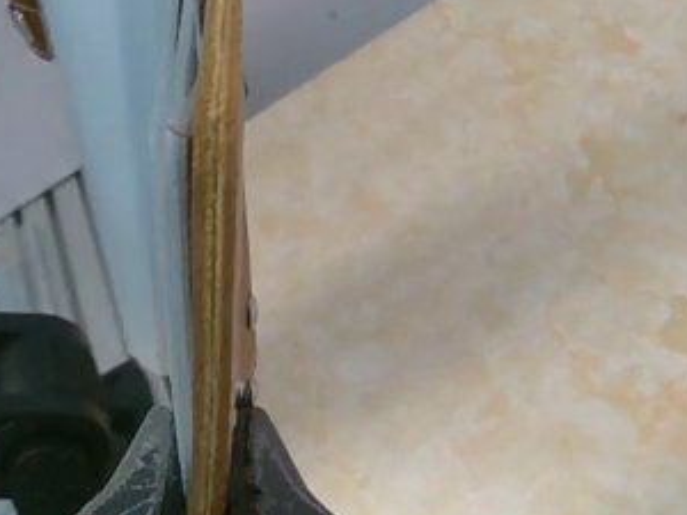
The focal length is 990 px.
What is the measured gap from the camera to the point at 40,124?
72.5cm

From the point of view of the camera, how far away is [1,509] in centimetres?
58.0

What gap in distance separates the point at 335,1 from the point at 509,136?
0.21 metres

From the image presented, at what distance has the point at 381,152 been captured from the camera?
25.12 inches

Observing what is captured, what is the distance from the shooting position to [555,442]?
0.48 m

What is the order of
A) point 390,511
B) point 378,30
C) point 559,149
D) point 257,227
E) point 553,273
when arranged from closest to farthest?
point 390,511 < point 553,273 < point 559,149 < point 257,227 < point 378,30

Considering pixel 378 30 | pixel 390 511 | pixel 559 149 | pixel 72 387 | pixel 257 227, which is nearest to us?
pixel 72 387

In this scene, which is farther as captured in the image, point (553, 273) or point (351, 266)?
point (351, 266)

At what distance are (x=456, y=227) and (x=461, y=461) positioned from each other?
0.15 metres

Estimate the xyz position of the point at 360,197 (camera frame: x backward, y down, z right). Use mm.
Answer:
(-622, -37, 9)

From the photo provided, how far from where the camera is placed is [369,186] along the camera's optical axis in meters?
0.62

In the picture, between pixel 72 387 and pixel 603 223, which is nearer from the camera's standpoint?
pixel 72 387

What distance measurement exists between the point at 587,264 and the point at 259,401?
0.19m

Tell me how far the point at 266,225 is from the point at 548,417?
0.777ft

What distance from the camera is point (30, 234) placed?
0.73 metres

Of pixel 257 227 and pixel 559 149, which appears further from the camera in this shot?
pixel 257 227

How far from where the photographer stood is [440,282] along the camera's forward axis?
0.56 metres

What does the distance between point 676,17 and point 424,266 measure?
0.21 meters

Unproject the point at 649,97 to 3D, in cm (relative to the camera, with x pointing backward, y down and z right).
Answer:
(-57.8, -8.9, 16.9)

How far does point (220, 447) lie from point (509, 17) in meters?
0.60

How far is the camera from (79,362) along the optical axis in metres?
0.47

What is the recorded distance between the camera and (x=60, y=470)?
1.442 feet

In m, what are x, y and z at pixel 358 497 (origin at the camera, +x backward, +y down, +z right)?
(-0.498, 0.121, 0.006)
